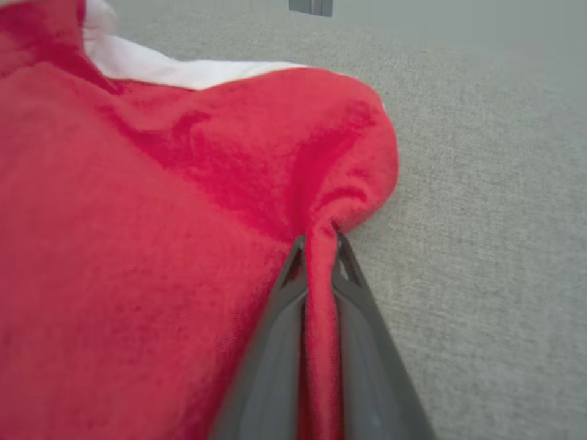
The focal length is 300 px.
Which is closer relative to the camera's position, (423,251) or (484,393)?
(484,393)

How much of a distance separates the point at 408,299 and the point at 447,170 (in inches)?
2.62

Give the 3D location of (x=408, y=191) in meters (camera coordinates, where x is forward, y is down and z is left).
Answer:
(0.126, -0.012, -0.049)

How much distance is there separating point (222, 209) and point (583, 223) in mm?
151

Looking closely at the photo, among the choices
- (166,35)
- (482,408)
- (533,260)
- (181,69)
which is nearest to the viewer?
(482,408)

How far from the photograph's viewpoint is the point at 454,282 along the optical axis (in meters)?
0.104

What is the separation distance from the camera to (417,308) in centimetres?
9.9

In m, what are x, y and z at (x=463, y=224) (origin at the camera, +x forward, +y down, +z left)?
(0.117, 0.002, -0.068)

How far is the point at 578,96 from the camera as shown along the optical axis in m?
0.175

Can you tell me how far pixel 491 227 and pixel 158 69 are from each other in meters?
0.174

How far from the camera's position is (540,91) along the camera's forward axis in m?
0.176

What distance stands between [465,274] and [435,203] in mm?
31

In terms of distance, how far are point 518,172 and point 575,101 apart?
93mm

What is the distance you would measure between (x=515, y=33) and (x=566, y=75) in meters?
0.326

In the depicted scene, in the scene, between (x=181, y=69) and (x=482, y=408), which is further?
(x=181, y=69)

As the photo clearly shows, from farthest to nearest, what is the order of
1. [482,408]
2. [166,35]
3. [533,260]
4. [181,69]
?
[166,35] > [181,69] > [533,260] > [482,408]

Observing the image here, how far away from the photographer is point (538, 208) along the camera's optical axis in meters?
0.123

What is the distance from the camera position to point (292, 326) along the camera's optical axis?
0.071 metres

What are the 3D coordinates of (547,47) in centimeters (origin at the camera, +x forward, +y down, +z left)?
(42.0, -26.1, -38.3)

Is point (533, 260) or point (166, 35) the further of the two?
point (166, 35)

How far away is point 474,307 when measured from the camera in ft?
0.325

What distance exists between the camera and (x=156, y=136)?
126mm

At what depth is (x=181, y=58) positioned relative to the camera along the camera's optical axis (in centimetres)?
18.0
